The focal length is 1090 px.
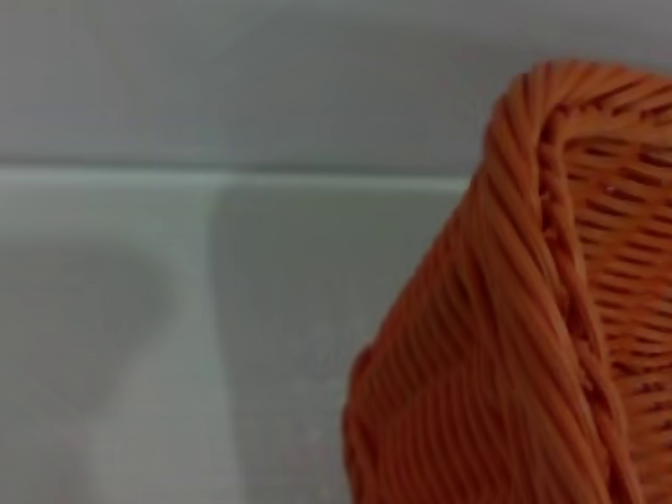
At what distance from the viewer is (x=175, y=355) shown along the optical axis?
1.050ft

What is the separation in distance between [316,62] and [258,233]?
0.066 meters

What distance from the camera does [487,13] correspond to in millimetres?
295

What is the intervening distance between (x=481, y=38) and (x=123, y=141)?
112 mm

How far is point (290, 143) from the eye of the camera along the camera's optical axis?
0.348 m

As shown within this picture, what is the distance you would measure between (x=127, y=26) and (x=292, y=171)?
0.100 meters

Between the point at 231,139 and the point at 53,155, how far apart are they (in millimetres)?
55

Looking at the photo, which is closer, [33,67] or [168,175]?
[33,67]

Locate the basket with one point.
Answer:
(588, 350)

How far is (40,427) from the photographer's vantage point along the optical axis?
11.74 inches

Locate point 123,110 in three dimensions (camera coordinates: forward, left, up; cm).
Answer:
(31.7, 6.2, 4.1)

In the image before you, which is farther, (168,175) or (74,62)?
(168,175)

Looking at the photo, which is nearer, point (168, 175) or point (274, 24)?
point (274, 24)

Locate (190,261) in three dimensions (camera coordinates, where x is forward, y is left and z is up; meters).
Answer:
(0.336, 0.045, -0.003)

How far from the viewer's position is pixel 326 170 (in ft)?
1.208

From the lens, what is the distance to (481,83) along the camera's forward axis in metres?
0.329

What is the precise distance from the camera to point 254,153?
0.351 meters

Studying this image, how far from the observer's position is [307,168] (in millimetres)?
365
